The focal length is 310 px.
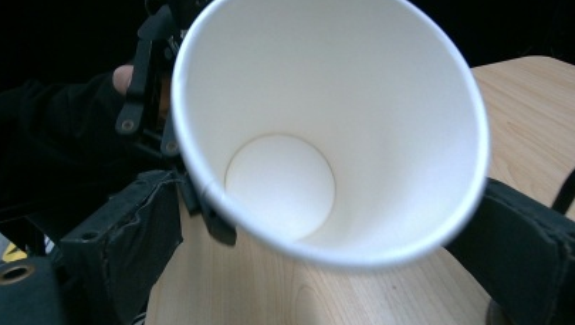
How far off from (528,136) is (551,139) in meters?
0.020

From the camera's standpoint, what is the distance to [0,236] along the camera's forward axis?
126.6 centimetres

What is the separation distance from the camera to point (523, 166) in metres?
0.312

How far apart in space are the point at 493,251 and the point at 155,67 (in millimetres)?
153

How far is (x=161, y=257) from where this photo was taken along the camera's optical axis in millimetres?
81

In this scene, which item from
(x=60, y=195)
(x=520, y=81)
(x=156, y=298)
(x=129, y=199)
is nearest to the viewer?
(x=129, y=199)

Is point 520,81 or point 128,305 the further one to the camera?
point 520,81

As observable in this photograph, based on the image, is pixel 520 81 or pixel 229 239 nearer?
pixel 229 239

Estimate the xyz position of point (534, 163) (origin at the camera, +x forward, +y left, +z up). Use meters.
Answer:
(0.313, -0.251, -0.001)

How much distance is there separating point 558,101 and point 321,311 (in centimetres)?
41.1

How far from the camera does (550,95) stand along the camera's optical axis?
1.348 feet

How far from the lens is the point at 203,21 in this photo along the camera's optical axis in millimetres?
78

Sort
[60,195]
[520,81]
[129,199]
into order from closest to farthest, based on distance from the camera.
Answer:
[129,199]
[60,195]
[520,81]

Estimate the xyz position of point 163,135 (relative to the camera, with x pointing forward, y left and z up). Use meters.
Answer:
(0.137, 0.055, 0.012)

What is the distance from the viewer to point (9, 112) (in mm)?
293

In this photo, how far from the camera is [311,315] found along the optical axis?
0.222 m

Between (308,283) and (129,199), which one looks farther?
(308,283)

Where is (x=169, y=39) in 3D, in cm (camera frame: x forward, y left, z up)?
(15.7, 6.0, 6.3)

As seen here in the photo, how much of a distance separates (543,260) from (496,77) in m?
0.517

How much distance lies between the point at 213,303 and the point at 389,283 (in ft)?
0.450

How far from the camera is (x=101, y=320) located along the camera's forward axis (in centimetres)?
6.3

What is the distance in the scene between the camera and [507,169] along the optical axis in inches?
12.31

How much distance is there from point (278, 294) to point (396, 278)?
3.60 inches
